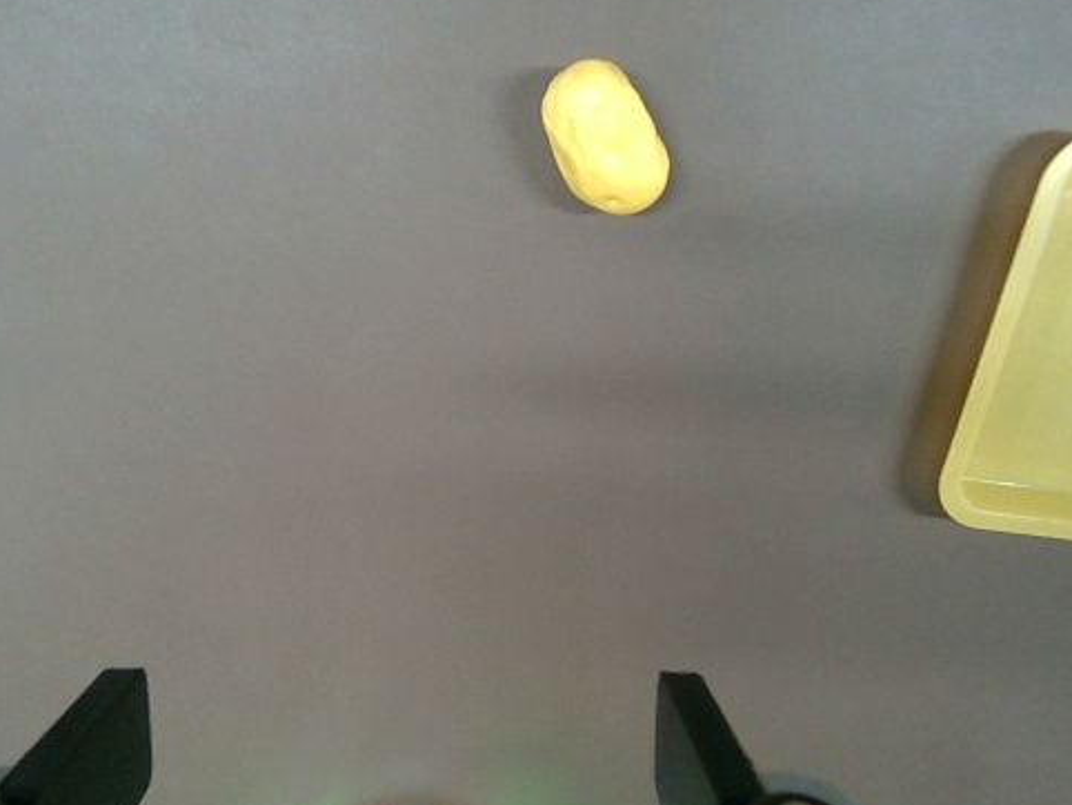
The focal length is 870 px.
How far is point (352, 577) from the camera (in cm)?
62.4
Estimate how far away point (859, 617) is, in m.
0.618
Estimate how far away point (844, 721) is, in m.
0.645
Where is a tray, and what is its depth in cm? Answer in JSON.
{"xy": [986, 463], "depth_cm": 57.9}
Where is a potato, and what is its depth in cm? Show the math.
Pixel: (606, 136)
Endpoints: (567, 68), (639, 211)
Span in pixels = √((639 − 567)² + (211 − 68)²) = 160 px
Physical span ≈ 8.9 cm
Distance = focal length × physical span ÷ span in pixels = 870 × 8.9 ÷ 160 = 48.4 cm
